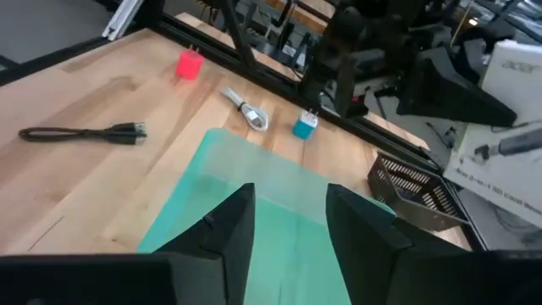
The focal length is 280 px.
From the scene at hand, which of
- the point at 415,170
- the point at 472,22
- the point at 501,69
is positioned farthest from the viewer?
the point at 415,170

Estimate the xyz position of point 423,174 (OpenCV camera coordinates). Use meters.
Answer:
(0.293, 0.045, 0.523)

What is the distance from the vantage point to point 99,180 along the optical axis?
0.276m

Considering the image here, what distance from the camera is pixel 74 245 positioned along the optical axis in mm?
226

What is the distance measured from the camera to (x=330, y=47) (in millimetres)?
332

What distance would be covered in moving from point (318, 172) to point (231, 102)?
0.641 feet

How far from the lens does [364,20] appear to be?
0.291 m

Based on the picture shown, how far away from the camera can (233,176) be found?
352 mm

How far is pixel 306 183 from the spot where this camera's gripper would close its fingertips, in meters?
0.233

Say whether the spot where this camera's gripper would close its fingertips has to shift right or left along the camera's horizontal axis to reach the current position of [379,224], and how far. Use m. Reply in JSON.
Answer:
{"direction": "right", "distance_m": 0.018}

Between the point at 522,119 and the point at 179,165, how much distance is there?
321 millimetres

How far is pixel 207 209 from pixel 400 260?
0.887ft

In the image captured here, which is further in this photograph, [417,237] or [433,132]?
[433,132]

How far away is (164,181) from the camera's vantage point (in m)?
0.310

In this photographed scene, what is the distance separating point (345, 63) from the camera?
0.217 meters

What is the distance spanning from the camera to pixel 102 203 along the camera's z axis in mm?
261

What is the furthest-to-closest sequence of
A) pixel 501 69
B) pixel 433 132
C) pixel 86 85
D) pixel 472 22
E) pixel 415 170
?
1. pixel 433 132
2. pixel 415 170
3. pixel 86 85
4. pixel 472 22
5. pixel 501 69

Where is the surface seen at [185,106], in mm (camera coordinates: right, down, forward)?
(-129, -67, 425)

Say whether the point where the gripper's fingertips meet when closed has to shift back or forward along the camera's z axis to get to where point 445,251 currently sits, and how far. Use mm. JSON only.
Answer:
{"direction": "back", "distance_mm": 50}

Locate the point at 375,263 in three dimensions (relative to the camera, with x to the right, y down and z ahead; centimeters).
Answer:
(2.7, 2.8, 7.0)

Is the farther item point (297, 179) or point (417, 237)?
point (297, 179)

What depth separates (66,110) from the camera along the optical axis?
0.319 m

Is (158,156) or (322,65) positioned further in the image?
(322,65)

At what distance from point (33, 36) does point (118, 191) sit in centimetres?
29.3

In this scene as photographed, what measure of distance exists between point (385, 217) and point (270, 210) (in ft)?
0.924

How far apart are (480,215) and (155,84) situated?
3.084m

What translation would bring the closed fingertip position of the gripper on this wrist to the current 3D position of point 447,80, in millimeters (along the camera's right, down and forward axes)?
(128, -73, 104)
